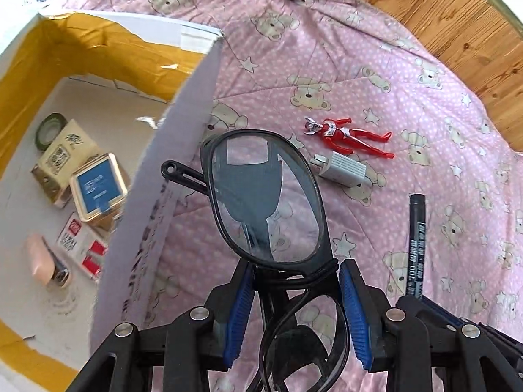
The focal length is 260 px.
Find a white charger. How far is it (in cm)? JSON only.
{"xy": [340, 169], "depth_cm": 26.9}
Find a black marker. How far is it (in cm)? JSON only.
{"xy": [418, 209], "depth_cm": 18.8}
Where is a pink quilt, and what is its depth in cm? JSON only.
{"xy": [308, 49], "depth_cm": 32.4}
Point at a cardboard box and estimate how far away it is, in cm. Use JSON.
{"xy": [110, 72], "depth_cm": 20.2}
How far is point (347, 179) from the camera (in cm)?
28.1
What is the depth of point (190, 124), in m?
0.175
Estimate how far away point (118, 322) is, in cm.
11.5
